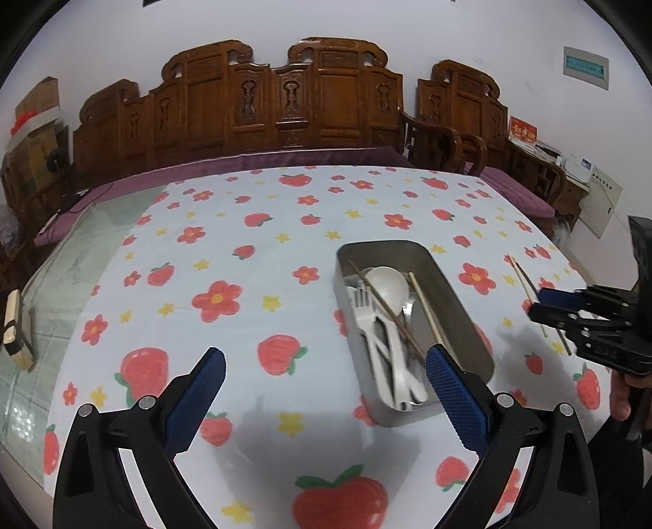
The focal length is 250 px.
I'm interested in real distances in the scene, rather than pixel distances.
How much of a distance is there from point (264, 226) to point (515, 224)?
0.60 metres

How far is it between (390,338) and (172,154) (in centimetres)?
142.6

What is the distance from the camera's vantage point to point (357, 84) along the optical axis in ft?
3.54

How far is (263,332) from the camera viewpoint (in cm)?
27.2

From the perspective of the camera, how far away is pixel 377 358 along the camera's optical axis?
0.24m

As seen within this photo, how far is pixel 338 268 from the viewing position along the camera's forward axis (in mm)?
276

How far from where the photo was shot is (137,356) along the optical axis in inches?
9.02

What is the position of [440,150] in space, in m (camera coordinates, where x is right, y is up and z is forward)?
(0.449, 0.457, 0.855)

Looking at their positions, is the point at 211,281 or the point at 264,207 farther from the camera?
the point at 264,207

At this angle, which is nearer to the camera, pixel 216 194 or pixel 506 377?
pixel 506 377

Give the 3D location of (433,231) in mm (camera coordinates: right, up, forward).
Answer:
(202, 64, 444)

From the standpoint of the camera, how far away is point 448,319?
0.26 m

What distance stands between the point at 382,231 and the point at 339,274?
19.0 centimetres

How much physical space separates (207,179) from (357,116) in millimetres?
908

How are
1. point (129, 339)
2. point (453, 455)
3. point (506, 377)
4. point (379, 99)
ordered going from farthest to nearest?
1. point (379, 99)
2. point (129, 339)
3. point (506, 377)
4. point (453, 455)

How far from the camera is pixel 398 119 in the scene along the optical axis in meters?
1.17

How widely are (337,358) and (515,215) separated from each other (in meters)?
0.64

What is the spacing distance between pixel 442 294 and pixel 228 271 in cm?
28.7

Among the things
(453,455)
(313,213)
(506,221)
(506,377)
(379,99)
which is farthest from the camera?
(379,99)

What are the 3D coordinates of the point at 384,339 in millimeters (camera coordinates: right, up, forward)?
(65, -83, 265)

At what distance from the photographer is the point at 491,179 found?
1.03 metres

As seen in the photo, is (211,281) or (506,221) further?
(506,221)

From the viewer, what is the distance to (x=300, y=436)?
18.7 centimetres
